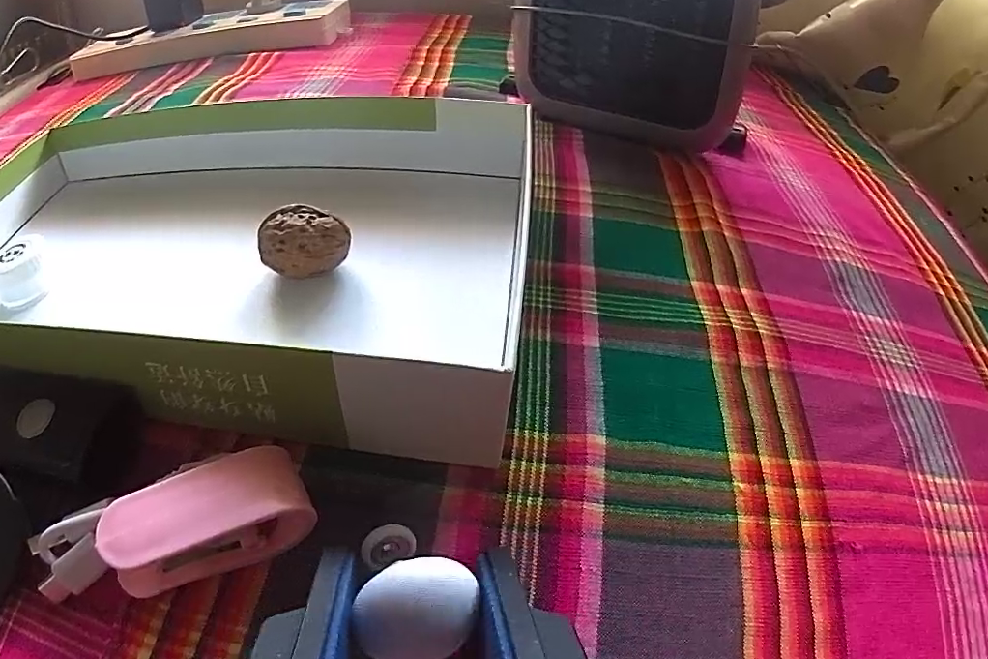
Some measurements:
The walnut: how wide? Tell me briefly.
3.0 cm wide.
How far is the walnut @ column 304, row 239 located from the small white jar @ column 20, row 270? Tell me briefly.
11.3 cm
